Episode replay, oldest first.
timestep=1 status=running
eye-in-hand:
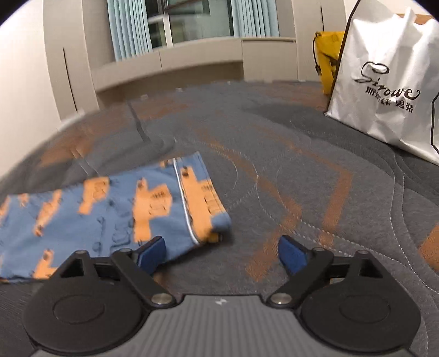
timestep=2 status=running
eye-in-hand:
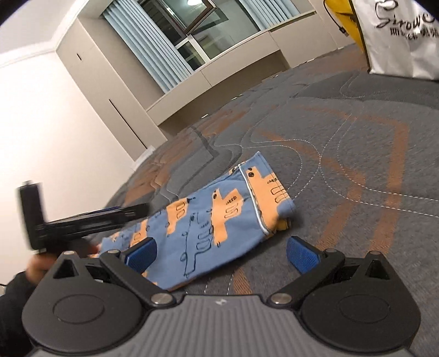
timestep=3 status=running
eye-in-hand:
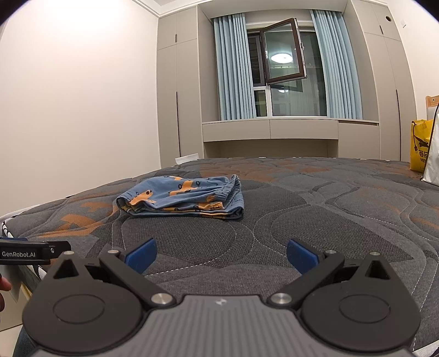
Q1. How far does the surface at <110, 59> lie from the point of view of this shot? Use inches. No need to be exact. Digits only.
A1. 53

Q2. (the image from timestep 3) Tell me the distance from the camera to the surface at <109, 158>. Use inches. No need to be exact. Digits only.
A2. 61

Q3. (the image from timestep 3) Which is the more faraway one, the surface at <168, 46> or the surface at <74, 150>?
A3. surface at <168, 46>

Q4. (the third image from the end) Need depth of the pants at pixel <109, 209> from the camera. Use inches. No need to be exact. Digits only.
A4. 8

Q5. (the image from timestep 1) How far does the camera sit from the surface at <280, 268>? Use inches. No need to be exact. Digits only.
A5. 6

